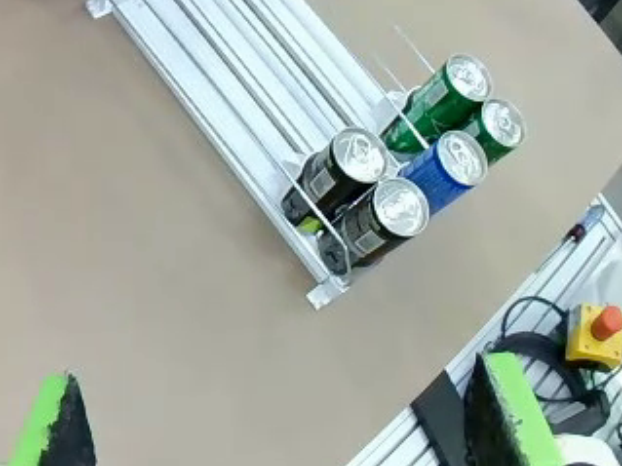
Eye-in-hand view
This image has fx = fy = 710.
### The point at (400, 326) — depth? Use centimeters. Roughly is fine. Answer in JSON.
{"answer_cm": 68}

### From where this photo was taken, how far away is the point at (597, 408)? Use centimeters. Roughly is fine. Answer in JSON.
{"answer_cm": 88}

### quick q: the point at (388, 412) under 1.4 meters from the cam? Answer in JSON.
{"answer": true}

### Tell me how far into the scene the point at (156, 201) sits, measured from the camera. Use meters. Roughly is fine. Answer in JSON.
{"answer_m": 0.62}

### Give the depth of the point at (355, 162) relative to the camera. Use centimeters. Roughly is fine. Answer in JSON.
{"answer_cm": 57}

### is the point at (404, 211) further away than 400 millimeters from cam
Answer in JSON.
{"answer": true}

